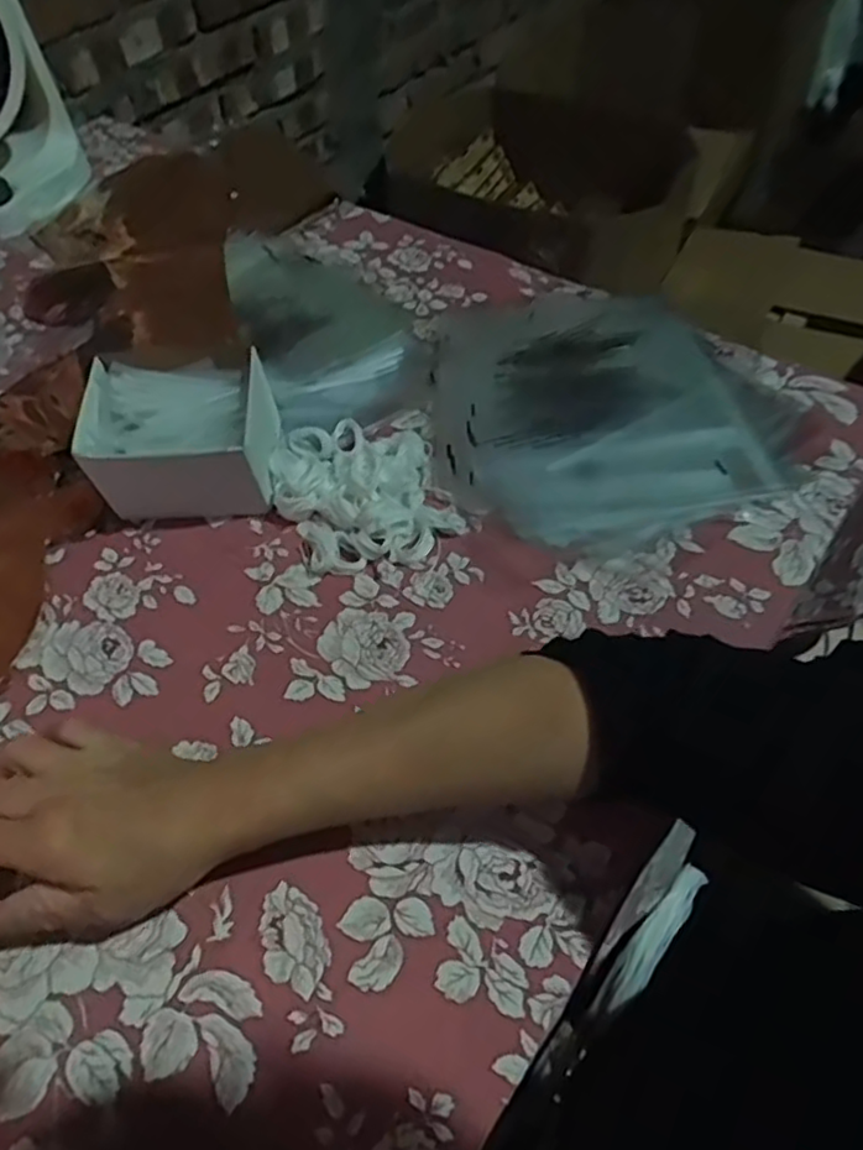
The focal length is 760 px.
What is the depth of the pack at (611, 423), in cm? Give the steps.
Edge pixels: (432, 423), (795, 423)
Real span ≈ 28.4 cm
Span in the image = 795 - 432 = 363 px
Depth = focal length × real span / span in the image = 760 × 28.4 / 363 = 59.5 cm
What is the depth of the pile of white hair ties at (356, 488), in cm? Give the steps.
Edge pixels: (276, 512), (456, 512)
Real span ≈ 12.9 cm
Span in the image = 456 - 276 = 180 px
Depth = focal length × real span / span in the image = 760 × 12.9 / 180 = 54.5 cm
